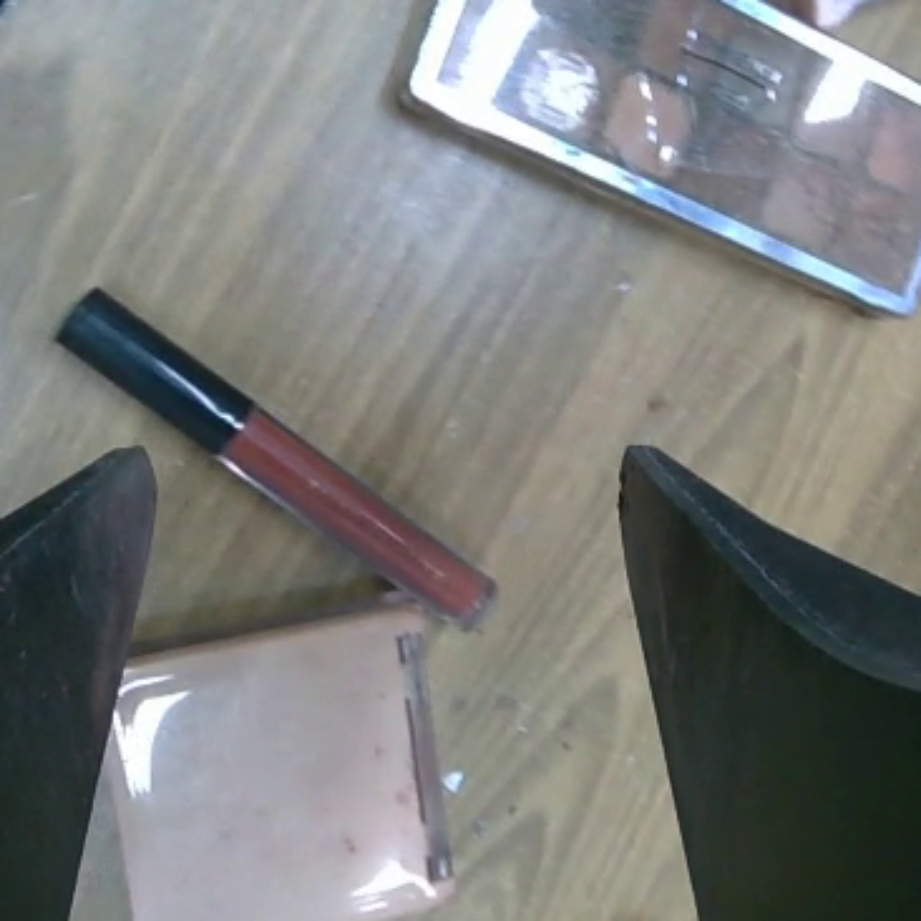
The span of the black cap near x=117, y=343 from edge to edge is 1.2 cm.
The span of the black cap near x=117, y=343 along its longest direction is 3.8 cm.
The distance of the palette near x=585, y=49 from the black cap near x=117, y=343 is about 11.2 cm.
